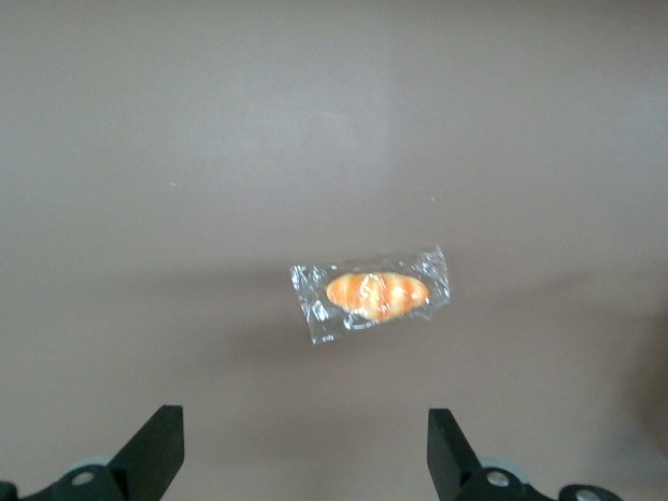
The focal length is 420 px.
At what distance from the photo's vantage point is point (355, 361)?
572 millimetres

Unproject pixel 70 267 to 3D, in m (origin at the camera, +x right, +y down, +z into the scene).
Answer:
(-0.331, 0.021, 0.520)

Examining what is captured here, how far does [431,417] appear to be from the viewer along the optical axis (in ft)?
0.474

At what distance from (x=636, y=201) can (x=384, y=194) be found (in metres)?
0.355

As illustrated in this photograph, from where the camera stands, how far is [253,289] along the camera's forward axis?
545 millimetres

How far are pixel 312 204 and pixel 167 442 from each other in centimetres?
42.3

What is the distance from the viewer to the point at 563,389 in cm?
61.1

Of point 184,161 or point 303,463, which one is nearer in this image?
point 184,161

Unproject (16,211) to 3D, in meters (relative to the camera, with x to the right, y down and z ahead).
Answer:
(-0.386, -0.048, 0.505)

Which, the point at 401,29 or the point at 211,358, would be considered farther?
the point at 211,358

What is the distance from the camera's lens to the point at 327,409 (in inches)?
22.78

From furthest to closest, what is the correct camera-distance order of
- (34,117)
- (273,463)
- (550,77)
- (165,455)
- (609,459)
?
(609,459) → (273,463) → (550,77) → (34,117) → (165,455)

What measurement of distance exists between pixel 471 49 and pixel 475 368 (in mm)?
426

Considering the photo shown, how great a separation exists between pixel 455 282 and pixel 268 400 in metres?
0.304

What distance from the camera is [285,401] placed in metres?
0.572

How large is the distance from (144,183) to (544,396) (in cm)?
62.8

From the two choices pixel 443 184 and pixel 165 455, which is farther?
pixel 443 184

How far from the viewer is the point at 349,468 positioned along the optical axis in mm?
595

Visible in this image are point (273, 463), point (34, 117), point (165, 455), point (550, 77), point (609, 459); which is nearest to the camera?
point (165, 455)

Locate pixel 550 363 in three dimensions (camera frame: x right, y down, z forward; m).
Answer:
(0.315, 0.166, 0.602)

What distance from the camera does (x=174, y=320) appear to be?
542 mm

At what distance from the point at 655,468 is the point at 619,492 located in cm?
6.9

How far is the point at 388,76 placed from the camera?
0.521 m
